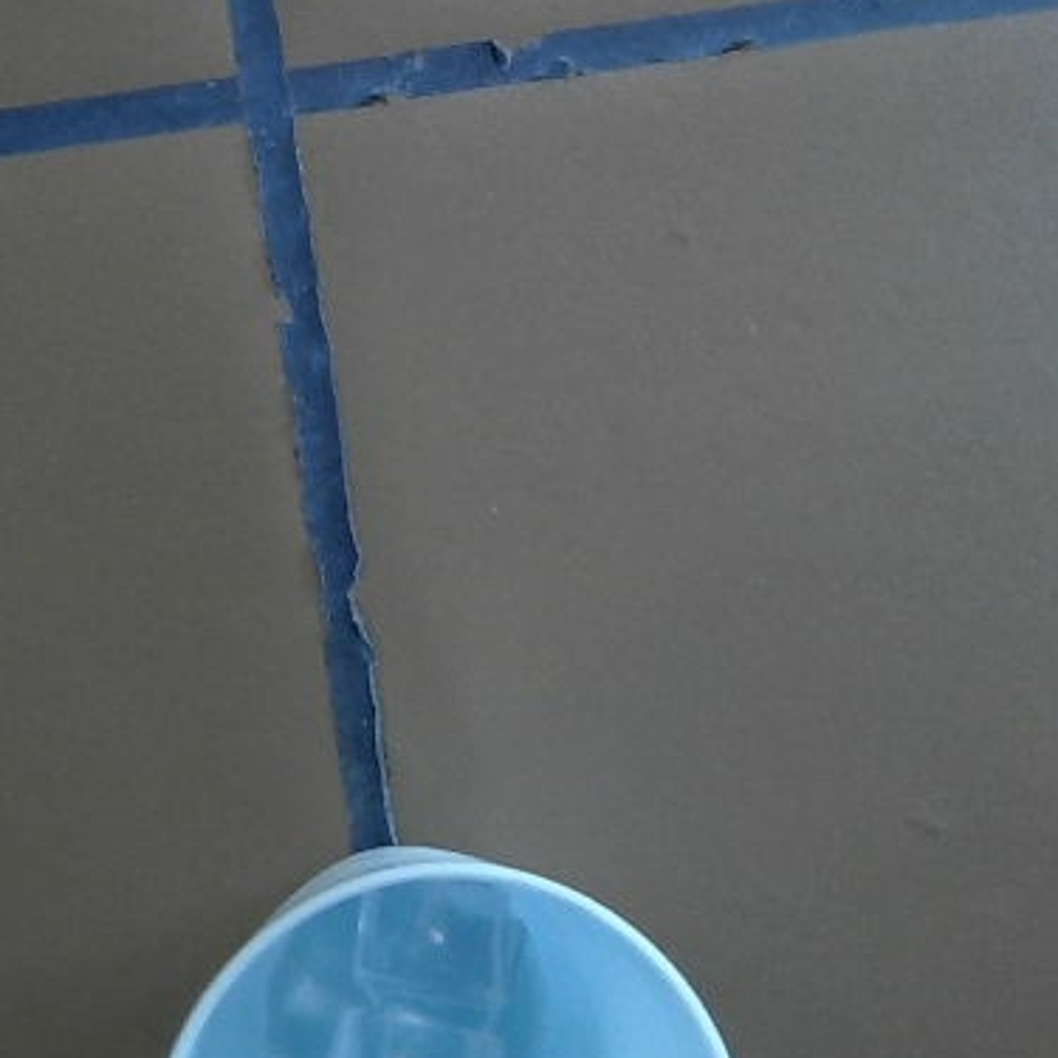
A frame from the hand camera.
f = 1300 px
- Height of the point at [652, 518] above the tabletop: 0 mm
